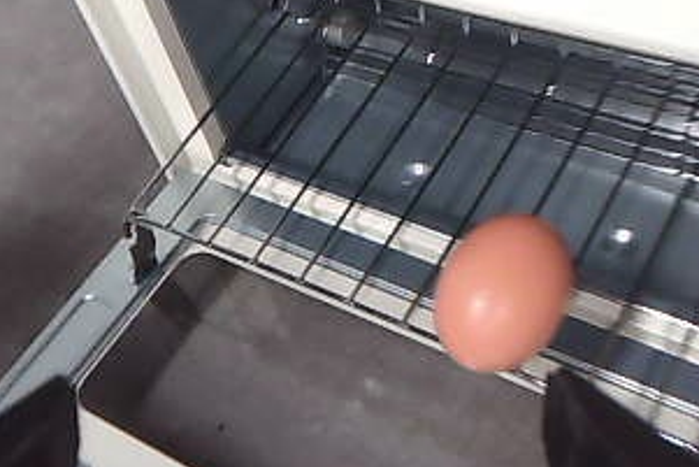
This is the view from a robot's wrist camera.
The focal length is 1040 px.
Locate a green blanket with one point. Green blanket not visible
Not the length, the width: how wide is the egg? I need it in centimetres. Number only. 5.9
